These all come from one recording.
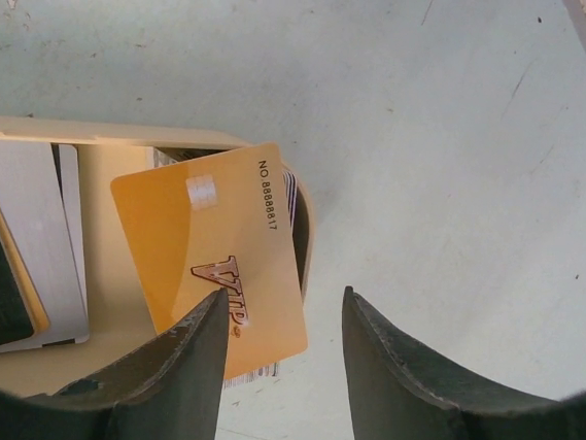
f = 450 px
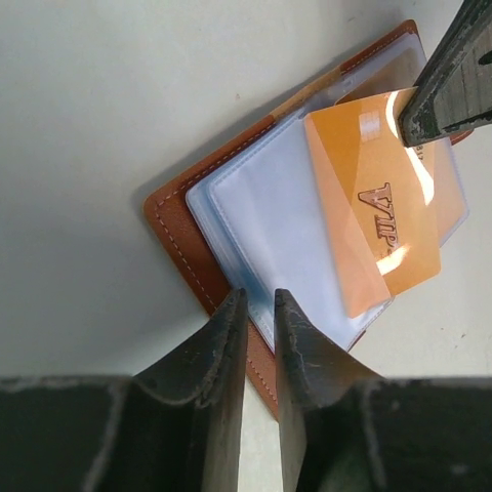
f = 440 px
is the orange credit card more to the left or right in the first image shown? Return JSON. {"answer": "left"}
